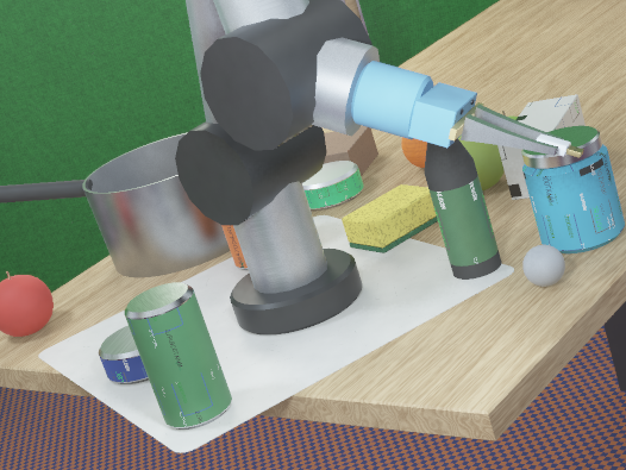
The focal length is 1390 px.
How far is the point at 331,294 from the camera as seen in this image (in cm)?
140.4

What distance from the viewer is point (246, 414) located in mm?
1265

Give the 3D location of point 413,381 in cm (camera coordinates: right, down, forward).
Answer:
(8.9, 12.9, 123.0)

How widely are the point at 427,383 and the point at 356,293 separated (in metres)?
0.233

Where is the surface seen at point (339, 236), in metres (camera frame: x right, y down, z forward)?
(0.031, 0.001, 1.629)

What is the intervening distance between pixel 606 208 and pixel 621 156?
250 mm

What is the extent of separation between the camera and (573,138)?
1.371 m

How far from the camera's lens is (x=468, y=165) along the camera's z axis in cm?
136.5

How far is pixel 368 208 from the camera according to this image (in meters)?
1.573

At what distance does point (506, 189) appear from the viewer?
1.609m

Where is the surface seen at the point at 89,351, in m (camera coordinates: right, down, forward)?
(-0.245, 0.128, 1.525)

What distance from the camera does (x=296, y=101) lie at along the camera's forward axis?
1160mm

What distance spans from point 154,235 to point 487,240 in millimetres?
458

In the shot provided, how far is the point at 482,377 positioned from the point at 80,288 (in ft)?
2.278

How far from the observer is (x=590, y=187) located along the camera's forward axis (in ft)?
4.437

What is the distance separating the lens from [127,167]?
1.821 meters
